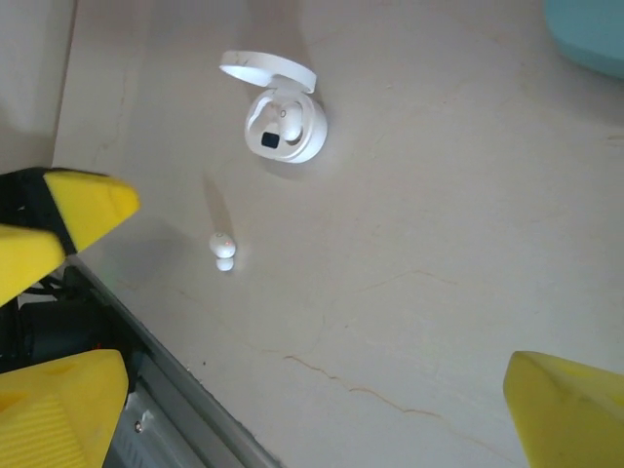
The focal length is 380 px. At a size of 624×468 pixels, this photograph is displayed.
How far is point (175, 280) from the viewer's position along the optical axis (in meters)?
0.320

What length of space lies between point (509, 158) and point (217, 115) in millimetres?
213

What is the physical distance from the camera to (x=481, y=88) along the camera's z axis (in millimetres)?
168

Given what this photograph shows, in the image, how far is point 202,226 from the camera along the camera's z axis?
0.299 m

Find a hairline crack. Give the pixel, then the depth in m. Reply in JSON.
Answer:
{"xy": [371, 393], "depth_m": 0.195}

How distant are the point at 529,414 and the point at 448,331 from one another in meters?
0.088

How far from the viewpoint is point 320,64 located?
22.9 centimetres

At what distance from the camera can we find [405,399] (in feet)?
0.601

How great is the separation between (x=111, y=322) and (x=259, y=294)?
0.215m

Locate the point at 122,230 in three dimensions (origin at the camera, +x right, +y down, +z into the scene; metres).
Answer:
(-0.192, -0.004, 0.390)

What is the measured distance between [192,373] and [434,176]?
234mm

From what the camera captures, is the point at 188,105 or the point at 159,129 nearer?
the point at 188,105

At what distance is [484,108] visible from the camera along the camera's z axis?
167 mm

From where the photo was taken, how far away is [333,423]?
0.209 m

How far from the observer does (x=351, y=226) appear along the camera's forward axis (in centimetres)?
20.8

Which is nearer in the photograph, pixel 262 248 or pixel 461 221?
pixel 461 221

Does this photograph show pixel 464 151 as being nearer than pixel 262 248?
Yes

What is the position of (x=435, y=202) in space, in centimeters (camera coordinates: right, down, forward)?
(5.8, -1.5, 17.9)
